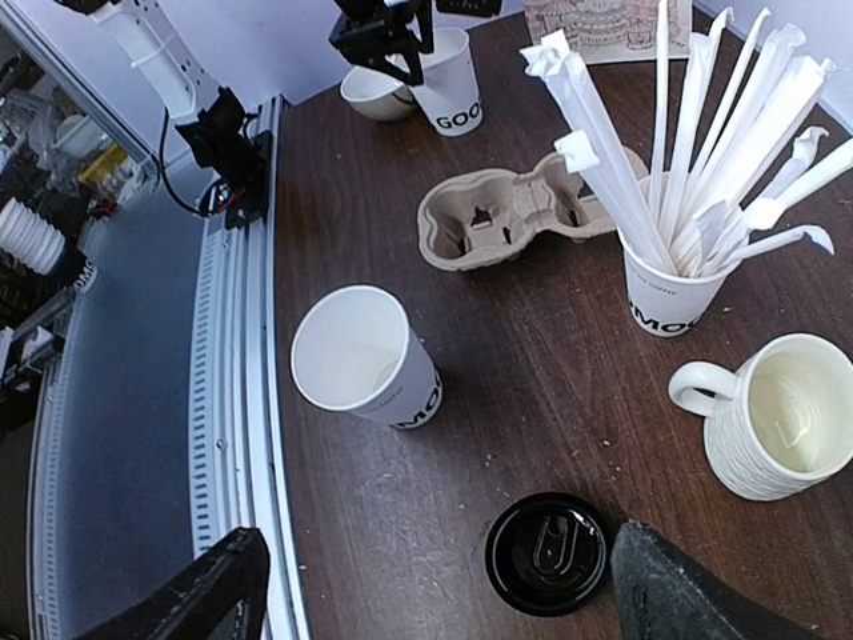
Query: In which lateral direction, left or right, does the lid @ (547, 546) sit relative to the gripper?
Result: right
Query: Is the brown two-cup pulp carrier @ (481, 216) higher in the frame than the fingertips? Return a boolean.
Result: true
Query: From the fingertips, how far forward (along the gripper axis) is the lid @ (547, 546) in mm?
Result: 134 millimetres
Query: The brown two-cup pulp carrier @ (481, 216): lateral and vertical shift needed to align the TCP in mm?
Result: right: 44 millimetres and up: 3 millimetres
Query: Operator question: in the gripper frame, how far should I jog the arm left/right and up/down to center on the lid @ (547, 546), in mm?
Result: right: 78 millimetres and down: 175 millimetres
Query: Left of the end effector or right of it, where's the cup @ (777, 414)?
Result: right
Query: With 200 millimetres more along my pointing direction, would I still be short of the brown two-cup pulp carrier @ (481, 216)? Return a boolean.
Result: true
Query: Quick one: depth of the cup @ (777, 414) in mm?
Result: 266 millimetres
